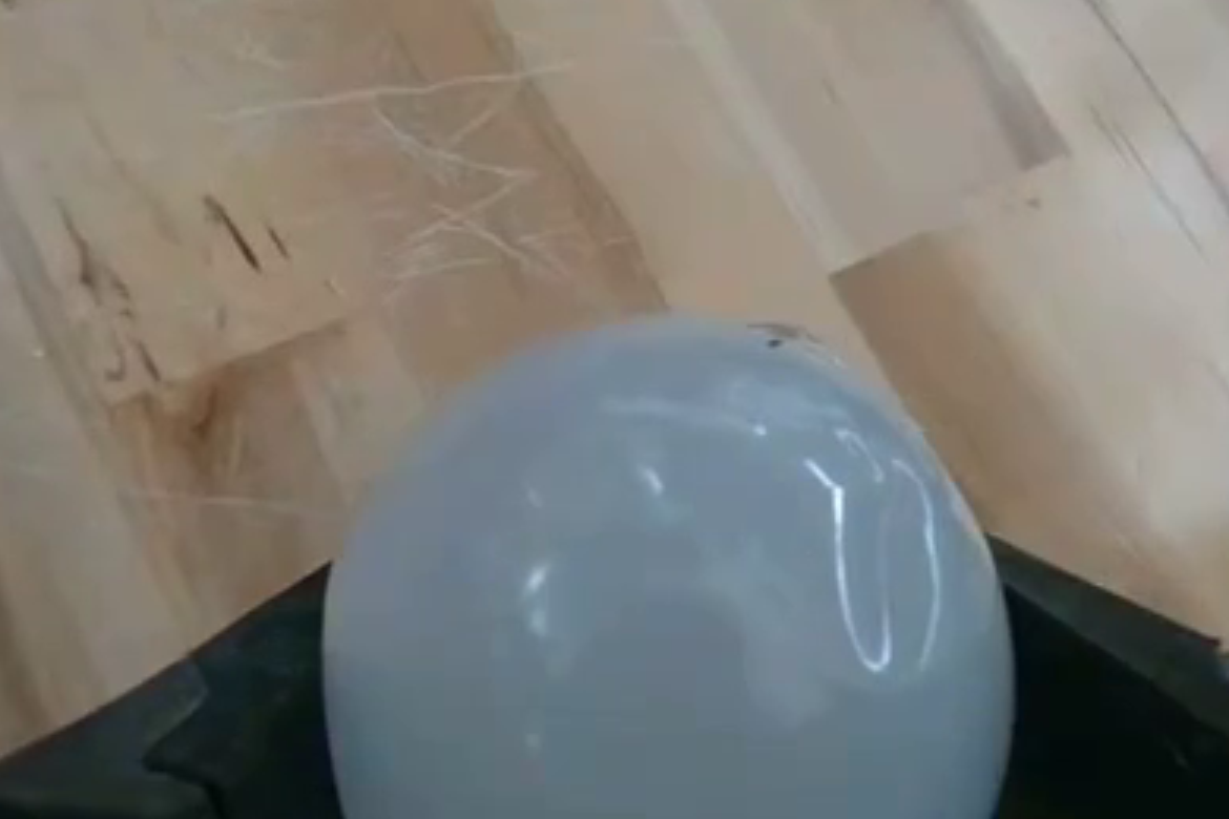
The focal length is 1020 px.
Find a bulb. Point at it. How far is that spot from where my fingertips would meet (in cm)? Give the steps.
Where the fingertips would meet: at (691, 566), depth ≈ 10.9 cm
Bulb: at (669, 678), depth ≈ 7.3 cm
Ahead = object depth - fingertip depth = 7.3 - 10.9 = -3.6 cm
Right of the fingertips ≈ -0.5 cm
Down from the fingertips ≈ 0.2 cm
Total distance = sqrt(ahead^2 + right^2 + down^2) = sqrt((-3.6)^2 + (-0.5)^2 + 0.2^2) = 3.6 cm
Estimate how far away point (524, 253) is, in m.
0.186
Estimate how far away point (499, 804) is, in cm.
7.2
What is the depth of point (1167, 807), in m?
0.067
